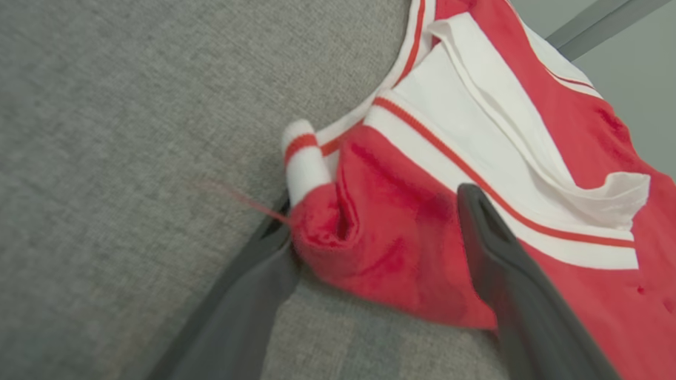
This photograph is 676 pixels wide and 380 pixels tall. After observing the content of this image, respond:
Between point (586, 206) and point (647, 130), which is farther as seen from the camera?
point (647, 130)

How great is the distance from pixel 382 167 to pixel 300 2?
0.211 feet

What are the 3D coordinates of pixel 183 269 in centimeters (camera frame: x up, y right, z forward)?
(-1.6, -3.2, 7.8)

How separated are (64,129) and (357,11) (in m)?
0.10

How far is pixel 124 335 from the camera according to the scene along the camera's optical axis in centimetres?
7.0

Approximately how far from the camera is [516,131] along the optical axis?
14.8 cm

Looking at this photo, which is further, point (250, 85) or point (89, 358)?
point (250, 85)

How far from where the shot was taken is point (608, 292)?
0.468ft

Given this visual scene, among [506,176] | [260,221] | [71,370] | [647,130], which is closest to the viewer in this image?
[71,370]

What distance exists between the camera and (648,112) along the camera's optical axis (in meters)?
0.53

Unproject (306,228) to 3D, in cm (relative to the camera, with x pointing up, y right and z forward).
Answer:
(-0.9, -0.7, 8.6)

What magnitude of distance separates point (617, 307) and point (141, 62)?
0.19 metres

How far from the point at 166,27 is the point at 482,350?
12.8cm

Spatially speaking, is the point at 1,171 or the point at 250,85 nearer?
the point at 1,171

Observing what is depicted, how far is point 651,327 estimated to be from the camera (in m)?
0.15

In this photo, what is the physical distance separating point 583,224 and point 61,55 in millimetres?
188

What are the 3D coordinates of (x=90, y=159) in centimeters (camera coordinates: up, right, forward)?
(0.6, -4.9, 7.6)

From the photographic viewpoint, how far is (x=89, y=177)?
2.94 inches

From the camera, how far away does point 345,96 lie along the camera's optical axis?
0.12m

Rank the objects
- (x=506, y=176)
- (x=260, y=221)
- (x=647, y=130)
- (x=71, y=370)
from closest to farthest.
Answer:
(x=71, y=370) < (x=260, y=221) < (x=506, y=176) < (x=647, y=130)

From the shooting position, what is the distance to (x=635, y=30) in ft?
1.50

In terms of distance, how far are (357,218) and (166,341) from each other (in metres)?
0.05

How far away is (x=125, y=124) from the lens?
0.266 feet
